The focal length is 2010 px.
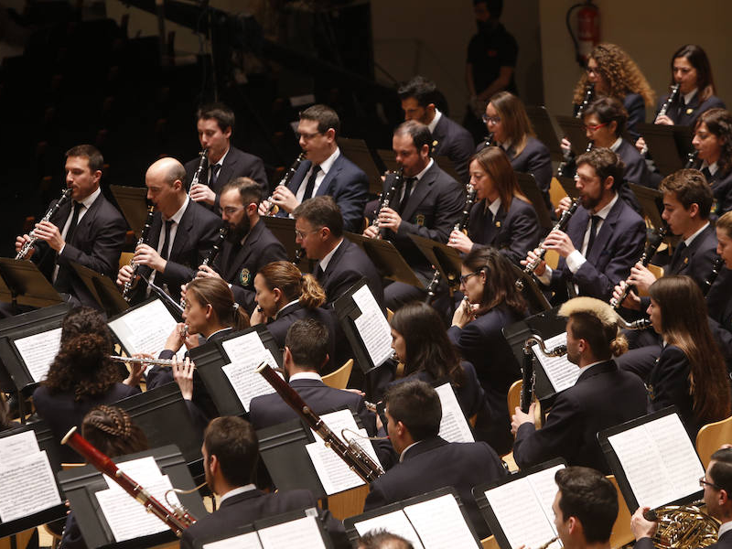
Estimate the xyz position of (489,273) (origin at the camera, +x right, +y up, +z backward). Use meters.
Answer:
(0.61, 0.01, -9.98)

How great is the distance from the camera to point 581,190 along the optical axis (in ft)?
38.7

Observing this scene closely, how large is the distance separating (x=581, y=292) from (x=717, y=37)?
824 centimetres

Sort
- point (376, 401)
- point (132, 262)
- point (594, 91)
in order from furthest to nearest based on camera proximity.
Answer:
point (594, 91) → point (132, 262) → point (376, 401)

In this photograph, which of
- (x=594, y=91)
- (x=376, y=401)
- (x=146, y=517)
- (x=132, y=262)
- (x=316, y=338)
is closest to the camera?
(x=146, y=517)

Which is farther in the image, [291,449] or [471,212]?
[471,212]

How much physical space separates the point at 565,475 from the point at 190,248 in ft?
22.4

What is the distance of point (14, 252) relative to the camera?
16676 mm

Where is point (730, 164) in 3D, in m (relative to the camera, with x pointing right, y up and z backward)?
(2.29, 0.69, -12.62)

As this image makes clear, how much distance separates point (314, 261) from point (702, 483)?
6461mm

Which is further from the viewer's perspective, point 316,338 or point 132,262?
point 132,262

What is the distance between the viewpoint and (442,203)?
13.2 metres

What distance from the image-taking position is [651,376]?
8.52 metres

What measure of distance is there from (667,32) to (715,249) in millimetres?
9532

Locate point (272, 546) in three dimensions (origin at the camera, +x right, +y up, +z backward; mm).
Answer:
(-278, -806, -5954)

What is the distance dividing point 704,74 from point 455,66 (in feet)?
27.0

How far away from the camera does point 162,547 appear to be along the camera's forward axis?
23.4ft

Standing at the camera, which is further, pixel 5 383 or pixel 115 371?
pixel 5 383

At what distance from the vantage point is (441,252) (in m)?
11.5

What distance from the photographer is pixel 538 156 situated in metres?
14.7

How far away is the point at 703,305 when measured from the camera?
8.51 meters

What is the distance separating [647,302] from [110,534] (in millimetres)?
4773

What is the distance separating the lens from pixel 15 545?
27.7 ft
